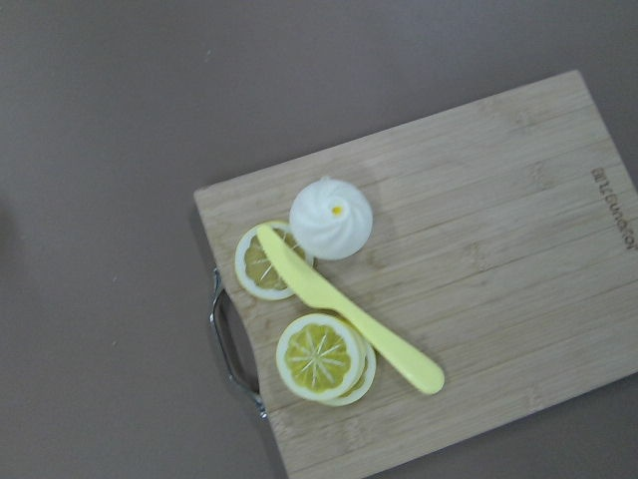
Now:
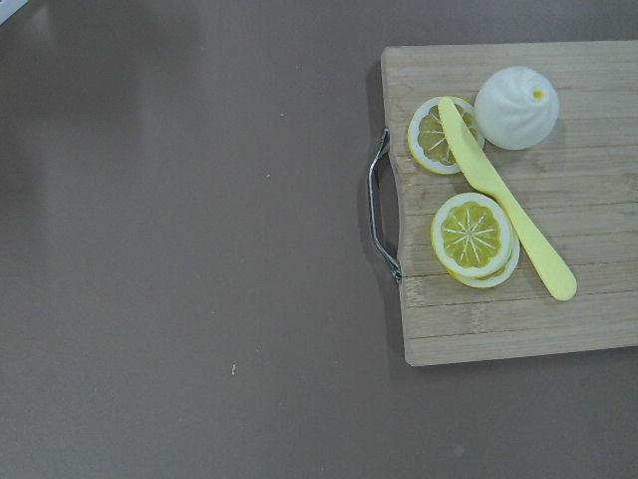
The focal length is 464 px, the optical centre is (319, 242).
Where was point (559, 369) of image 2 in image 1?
[454, 460]
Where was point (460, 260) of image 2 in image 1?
[312, 386]
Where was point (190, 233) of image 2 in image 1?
[50, 426]
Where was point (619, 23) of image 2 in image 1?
[424, 97]
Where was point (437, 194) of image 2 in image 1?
[280, 320]
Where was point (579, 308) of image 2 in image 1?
[454, 394]
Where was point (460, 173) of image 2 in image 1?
[295, 294]
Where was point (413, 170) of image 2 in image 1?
[250, 303]
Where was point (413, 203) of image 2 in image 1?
[258, 335]
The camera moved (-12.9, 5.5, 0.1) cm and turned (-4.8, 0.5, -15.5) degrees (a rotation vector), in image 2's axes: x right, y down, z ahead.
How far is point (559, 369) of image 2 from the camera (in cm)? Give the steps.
In image 1: (454, 460)
Lens distortion: small
With the camera's turn undone = (454, 460) rotated by (4.8, -0.5, 15.5) degrees = (389, 440)
Shift in x = 389 - 559 = -170 px
Pixels from centre = 389 - 319 = 70 px
Depth = (focal length · move right - pixels from centre · move ahead) / shift = (464 · (-12.9) - 70 · 0.1) / (-170) = (-5985.6 - 7) / (-170) = -5992.6 / (-170) = 35.3 cm
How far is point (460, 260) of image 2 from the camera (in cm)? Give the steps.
In image 1: (312, 386)
Lens distortion: small
With the camera's turn undone = (312, 386) rotated by (4.8, -0.5, 15.5) degrees = (276, 337)
Shift in x = 276 - 460 = -184 px
Pixels from centre = 276 - 319 = -43 px
Depth = (focal length · move right - pixels from centre · move ahead) / shift = (464 · (-12.9) - (-43) · 0.1) / (-184) = (-5985.6 - (-4.3)) / (-184) = -5981.3 / (-184) = 32.5 cm
